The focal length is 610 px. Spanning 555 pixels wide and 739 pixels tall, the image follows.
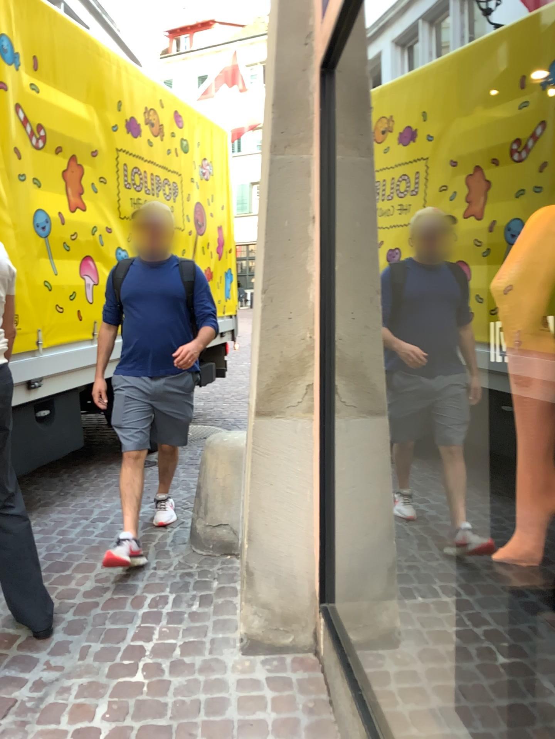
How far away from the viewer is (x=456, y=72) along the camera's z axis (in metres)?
2.06

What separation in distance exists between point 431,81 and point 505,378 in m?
1.03

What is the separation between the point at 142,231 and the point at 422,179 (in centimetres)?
145

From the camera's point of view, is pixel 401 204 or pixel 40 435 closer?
pixel 401 204

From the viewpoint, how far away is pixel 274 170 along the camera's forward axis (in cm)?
212

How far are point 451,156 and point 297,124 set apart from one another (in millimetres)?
529

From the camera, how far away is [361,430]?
213 centimetres

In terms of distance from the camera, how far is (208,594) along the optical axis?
2.47 meters

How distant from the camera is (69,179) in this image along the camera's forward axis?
3.44 meters

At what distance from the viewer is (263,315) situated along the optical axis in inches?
86.1

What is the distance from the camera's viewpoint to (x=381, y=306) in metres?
2.07

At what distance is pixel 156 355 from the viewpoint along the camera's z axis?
2.89 m

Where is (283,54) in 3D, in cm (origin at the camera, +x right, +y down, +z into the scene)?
(2, -107, 209)

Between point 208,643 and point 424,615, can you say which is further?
point 208,643

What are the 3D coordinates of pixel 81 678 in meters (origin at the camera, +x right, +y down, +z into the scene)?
(-0.65, 1.02, 2.00)

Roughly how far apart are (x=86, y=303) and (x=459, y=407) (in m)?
2.36

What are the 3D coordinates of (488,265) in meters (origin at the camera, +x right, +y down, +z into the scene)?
(0.71, -0.35, 2.07)

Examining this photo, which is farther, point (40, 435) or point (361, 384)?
point (40, 435)

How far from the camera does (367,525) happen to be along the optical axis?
7.06ft

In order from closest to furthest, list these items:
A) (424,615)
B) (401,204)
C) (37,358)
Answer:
(424,615), (401,204), (37,358)

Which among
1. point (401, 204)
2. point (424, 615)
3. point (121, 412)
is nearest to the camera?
point (424, 615)

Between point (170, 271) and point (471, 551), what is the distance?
1773mm

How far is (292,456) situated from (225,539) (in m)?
0.87
